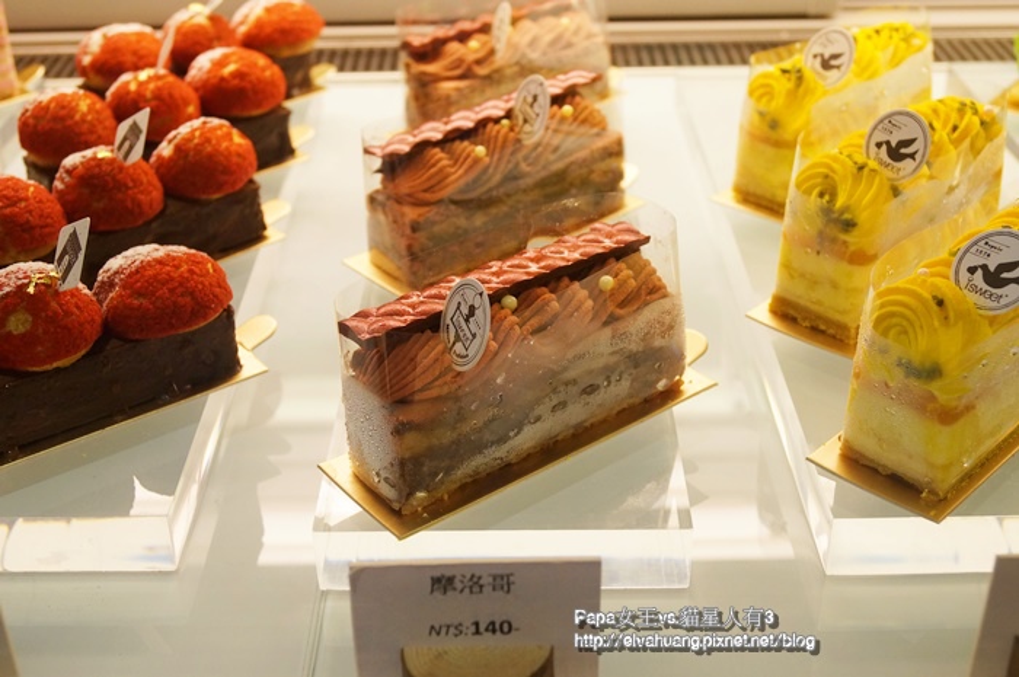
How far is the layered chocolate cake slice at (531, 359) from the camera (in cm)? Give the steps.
Endpoints: (346, 431), (683, 308)
Physical size ≈ 11.3 cm
Apparent size = √((683 - 346)² + (431 - 308)²) = 359 px
Focal length ≈ 1270 px
Distance = focal length × physical size / apparent size = 1270 × 11.3 / 359 = 40.0 cm
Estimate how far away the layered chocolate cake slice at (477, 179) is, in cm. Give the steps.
Endpoints: (368, 223), (623, 137)
Physical size ≈ 11.1 cm
Apparent size = √((623 - 368)² + (223 - 137)²) = 269 px
Distance = focal length × physical size / apparent size = 1270 × 11.1 / 269 = 52.4 cm
